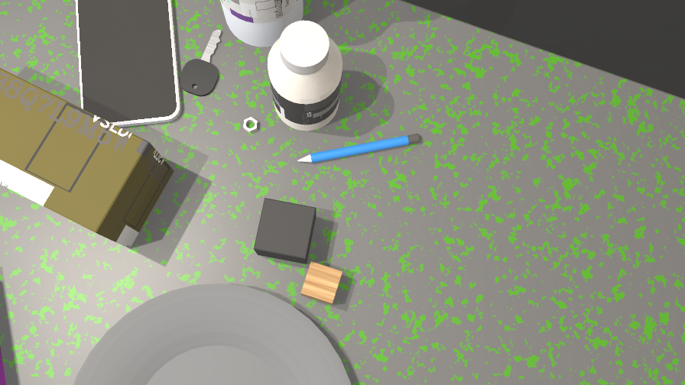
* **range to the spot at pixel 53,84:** 49.8 cm
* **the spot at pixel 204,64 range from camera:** 50.2 cm
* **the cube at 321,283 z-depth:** 45.3 cm
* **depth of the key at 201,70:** 50.1 cm
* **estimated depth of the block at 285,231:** 44.7 cm
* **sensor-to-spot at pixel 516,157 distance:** 50.0 cm
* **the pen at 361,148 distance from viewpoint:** 49.0 cm
